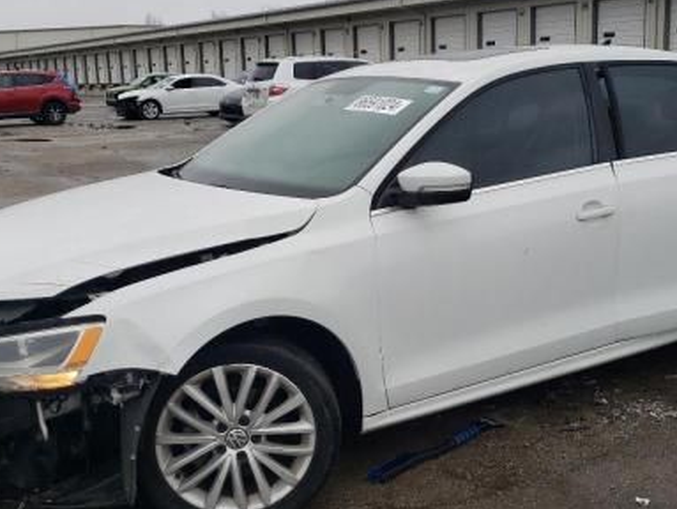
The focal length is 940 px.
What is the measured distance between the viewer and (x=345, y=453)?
3993 millimetres

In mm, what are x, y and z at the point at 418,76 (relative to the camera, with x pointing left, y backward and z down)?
(-356, -4182, -788)

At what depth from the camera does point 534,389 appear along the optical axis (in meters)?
4.59

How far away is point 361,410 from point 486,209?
94 cm

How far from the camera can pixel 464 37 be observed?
33137 mm

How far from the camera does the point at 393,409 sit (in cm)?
358

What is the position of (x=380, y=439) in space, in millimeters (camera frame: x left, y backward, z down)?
(-187, -4105, 814)

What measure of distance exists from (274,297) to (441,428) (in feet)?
4.31

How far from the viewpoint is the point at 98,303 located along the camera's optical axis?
3045mm

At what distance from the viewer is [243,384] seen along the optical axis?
324 centimetres

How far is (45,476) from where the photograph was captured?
3.09 m

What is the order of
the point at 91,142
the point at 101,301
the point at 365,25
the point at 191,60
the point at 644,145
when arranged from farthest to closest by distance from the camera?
the point at 191,60 → the point at 365,25 → the point at 91,142 → the point at 644,145 → the point at 101,301

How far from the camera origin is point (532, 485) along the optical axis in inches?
141

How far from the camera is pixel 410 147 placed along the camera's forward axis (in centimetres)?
367

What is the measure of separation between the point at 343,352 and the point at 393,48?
3455 cm

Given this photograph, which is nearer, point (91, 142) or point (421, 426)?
point (421, 426)

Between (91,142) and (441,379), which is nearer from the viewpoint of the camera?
(441,379)

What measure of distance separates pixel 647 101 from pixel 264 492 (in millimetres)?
2570

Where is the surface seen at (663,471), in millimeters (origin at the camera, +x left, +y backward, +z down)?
(-1307, -3647, 871)

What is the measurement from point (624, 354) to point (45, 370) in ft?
8.40

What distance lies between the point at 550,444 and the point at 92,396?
76.7 inches

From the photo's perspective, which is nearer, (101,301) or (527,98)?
(101,301)

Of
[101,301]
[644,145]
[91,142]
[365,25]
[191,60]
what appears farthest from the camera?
[191,60]
